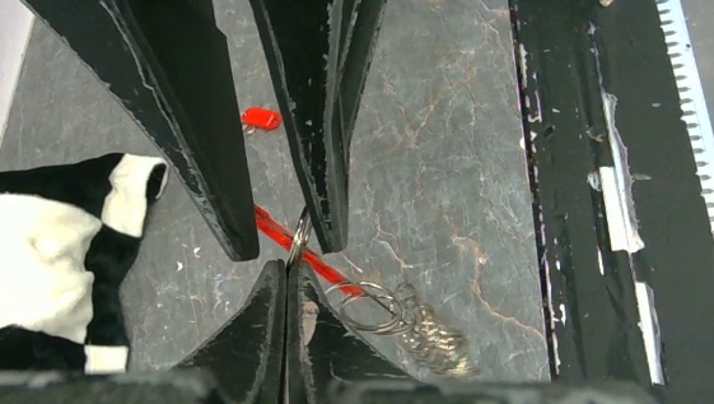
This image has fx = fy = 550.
I need to know which is nearer the camera, the surface at (126, 143) or the surface at (33, 190).
=> the surface at (33, 190)
If you measured straight from the surface at (663, 74) to the surface at (126, 143) with a ruler, what would you get in m?
=> approx. 0.565 m
What's the depth of the surface at (663, 74) in this frame in m?
=> approx. 0.472 m
what's the gap in depth from the surface at (586, 380) to the surface at (526, 87)
Give it in m.
=> approx. 0.096 m
what is distance between the surface at (586, 380) and the surface at (526, 87)
Give it in m.
=> approx. 0.251 m
i need the depth for the surface at (371, 129)
Give it in m.
=> approx. 0.548 m
How far into the scene is the surface at (448, 165), counting from the camera in m?
=> approx. 0.509 m
